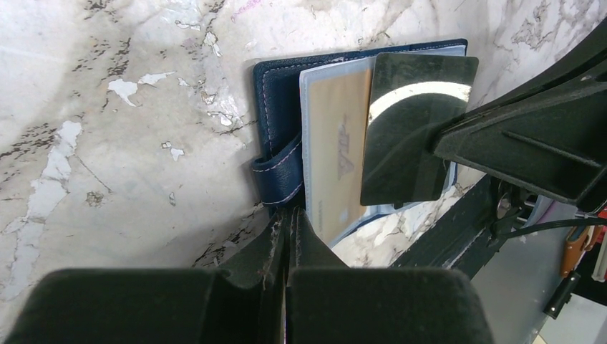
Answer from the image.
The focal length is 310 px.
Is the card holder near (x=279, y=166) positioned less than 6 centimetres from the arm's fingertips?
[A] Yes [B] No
[A] Yes
